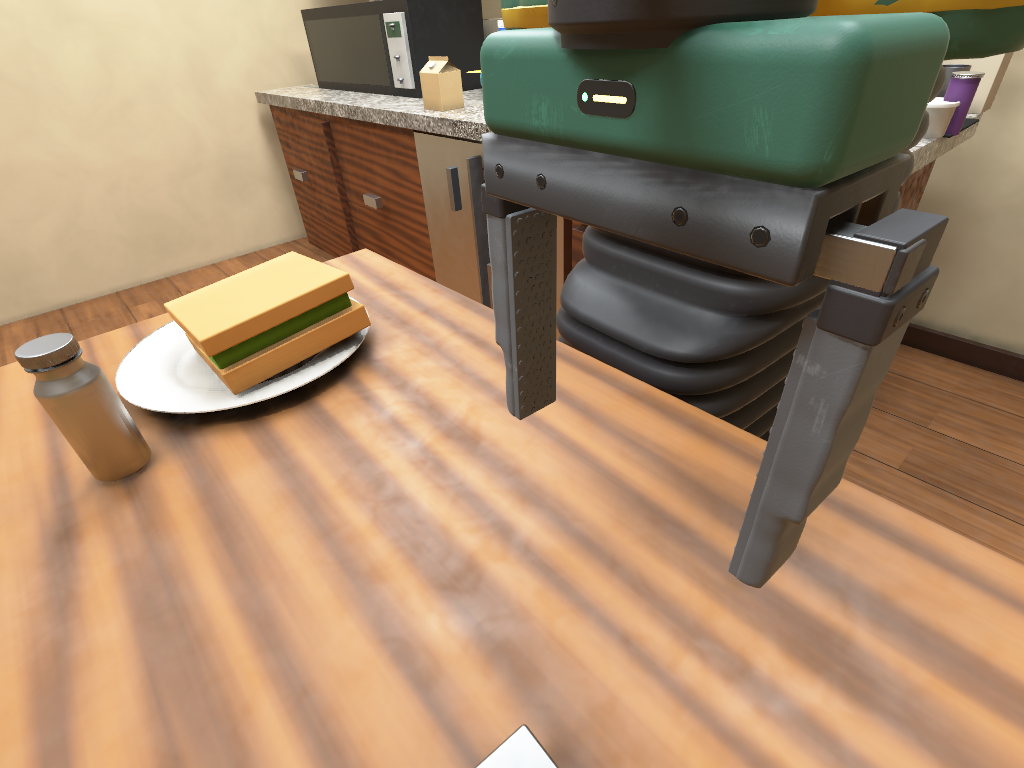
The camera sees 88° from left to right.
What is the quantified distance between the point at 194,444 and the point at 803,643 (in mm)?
486

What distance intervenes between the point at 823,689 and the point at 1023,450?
2051 millimetres

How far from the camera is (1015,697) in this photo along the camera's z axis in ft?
0.87

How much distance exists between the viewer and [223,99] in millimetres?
3160

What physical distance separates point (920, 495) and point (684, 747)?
174.0cm

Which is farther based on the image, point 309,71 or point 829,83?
point 309,71

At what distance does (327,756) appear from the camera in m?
0.26

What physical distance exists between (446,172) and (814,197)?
2062mm

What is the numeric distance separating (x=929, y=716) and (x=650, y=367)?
0.42 meters

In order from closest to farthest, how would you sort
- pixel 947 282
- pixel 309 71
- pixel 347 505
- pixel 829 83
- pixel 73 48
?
1. pixel 829 83
2. pixel 347 505
3. pixel 947 282
4. pixel 73 48
5. pixel 309 71

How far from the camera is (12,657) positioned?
0.31m

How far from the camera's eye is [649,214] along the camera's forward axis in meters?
0.13

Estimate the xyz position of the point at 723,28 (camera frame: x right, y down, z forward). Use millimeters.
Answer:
(43, -71, 106)

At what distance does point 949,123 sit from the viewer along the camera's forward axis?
4.095ft

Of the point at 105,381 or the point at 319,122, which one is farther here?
the point at 319,122

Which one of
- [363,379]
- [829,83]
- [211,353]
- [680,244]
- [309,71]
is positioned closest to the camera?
[829,83]

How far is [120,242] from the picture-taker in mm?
3104

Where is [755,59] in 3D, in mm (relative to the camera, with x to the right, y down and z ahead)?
(46, -62, 100)

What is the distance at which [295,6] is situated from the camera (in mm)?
3215

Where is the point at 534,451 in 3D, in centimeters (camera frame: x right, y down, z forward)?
(1.9, 5.6, 43.4)

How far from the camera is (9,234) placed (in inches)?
109.21

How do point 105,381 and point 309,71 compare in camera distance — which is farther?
point 309,71

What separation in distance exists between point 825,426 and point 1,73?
3.80 m
